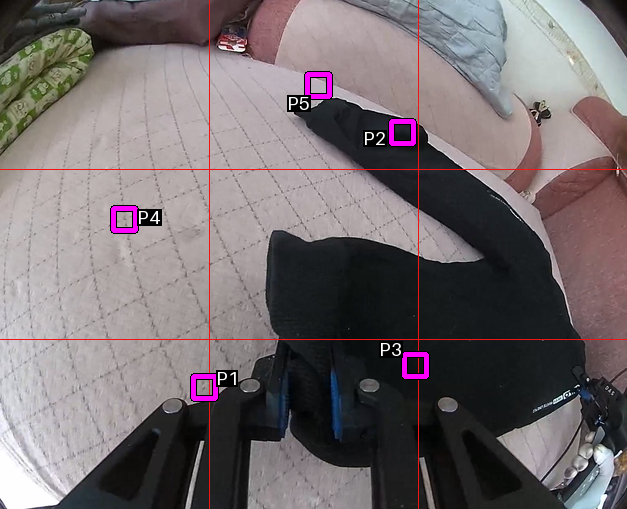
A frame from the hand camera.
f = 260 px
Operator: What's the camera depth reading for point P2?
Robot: 30.6 cm
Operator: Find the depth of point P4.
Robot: 16.6 cm
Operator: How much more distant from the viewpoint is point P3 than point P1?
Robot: 2.3 cm
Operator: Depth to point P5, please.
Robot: 38.3 cm
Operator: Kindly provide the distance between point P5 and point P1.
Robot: 46.5 cm
